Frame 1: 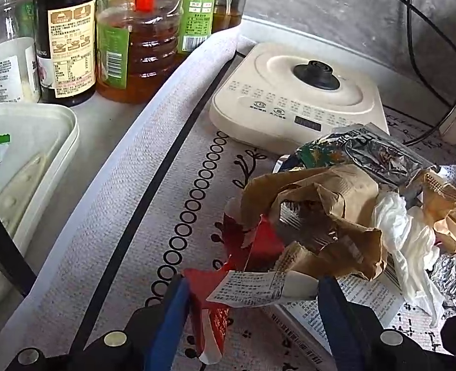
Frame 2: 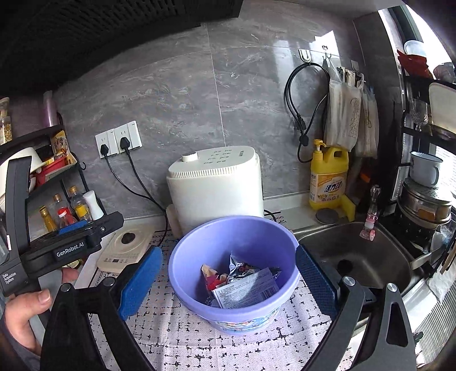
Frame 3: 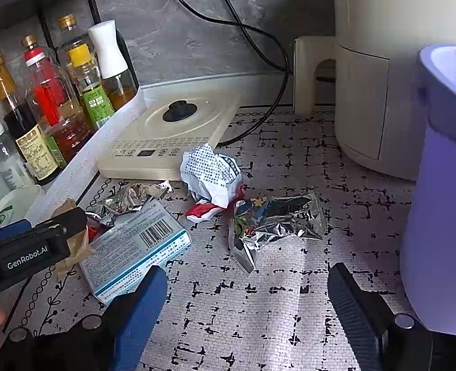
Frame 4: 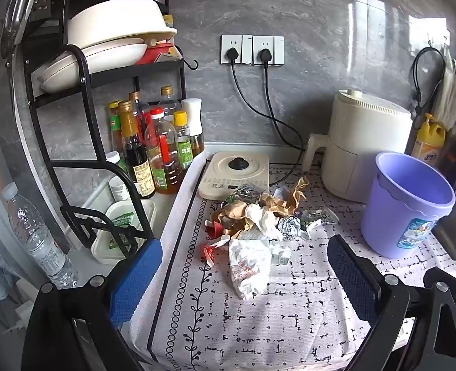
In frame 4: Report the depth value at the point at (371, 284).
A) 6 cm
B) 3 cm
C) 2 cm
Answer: A
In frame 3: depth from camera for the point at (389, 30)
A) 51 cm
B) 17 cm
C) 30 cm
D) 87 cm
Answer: B
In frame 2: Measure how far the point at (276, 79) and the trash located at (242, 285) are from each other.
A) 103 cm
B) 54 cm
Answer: B
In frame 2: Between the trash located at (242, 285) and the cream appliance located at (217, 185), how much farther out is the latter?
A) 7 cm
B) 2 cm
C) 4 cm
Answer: A
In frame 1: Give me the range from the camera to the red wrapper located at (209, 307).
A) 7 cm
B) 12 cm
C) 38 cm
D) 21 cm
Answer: B
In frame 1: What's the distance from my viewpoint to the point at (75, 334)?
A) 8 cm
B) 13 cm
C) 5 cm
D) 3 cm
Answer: B
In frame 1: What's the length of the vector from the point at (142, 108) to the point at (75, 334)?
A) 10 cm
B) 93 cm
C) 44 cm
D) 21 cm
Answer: D
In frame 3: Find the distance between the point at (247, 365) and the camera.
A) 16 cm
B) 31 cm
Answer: A
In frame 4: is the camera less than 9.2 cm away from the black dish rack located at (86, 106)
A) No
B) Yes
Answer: A
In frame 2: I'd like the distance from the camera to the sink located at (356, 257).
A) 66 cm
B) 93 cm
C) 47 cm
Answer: C
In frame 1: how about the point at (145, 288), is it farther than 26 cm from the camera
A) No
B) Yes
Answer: A
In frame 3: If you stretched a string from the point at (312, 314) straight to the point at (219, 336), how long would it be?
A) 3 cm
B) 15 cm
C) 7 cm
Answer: C
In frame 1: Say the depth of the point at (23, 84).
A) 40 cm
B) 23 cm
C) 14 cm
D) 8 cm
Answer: B
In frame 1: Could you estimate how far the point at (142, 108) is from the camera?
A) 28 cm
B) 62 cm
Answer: A
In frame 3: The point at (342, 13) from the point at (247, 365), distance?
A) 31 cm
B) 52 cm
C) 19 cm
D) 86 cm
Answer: A
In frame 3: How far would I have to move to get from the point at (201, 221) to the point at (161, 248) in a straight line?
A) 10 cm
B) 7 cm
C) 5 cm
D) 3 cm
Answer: C
